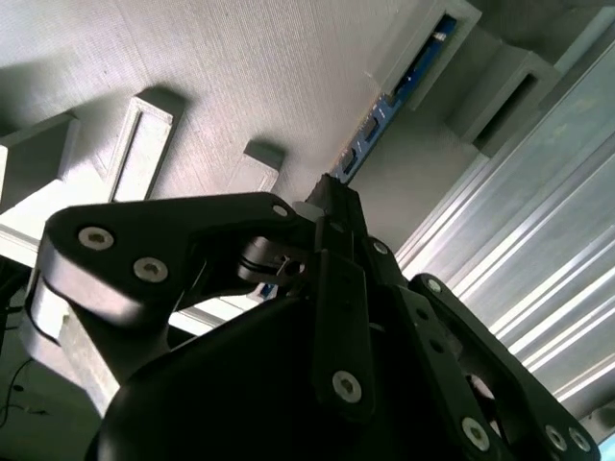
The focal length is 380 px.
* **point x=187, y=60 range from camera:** 148 mm
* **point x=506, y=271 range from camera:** 205 mm
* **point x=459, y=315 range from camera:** 115 mm
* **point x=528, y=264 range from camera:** 202 mm
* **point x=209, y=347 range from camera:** 70 mm
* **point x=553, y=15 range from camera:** 138 mm
